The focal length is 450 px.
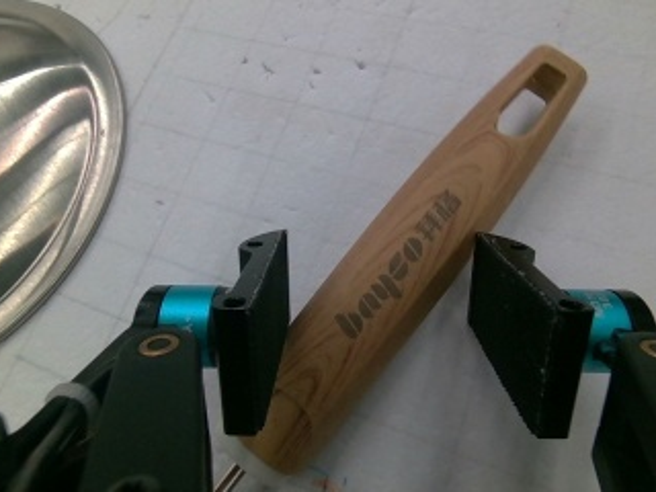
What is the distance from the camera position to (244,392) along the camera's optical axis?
0.072 meters

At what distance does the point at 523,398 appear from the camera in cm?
7.5

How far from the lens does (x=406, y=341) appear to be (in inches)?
4.14

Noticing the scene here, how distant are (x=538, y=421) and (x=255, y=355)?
4.7 centimetres

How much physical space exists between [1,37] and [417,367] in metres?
0.190

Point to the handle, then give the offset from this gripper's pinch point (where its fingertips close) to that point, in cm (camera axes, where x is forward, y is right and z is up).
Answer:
[417, 267], offset (-1.1, 0.8, 0.3)

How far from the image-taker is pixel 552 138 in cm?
11.4

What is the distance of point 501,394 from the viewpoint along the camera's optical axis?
10.6 cm

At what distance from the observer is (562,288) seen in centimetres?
11.1

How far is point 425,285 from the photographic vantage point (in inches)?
4.02

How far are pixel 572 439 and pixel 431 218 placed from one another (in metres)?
0.060

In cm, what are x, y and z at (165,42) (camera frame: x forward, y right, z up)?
(16.0, -5.8, 7.3)

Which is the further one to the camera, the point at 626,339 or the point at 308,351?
the point at 308,351

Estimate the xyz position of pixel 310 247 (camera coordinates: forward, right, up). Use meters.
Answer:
(0.126, -0.005, 0.000)

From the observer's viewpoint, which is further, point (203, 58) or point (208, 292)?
point (203, 58)

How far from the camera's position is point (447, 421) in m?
0.106

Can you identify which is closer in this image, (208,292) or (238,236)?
(208,292)
